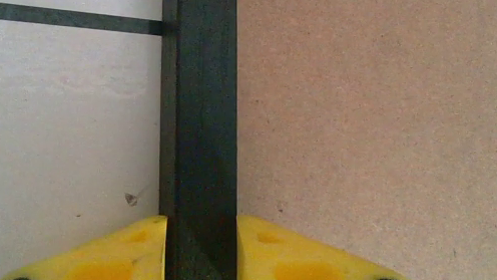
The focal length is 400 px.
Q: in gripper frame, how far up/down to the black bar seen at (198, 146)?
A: Move the gripper 2.1 centimeters up.
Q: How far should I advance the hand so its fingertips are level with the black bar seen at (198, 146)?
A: 0.7 centimeters or so.
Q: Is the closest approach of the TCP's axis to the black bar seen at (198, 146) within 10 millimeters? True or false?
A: False.
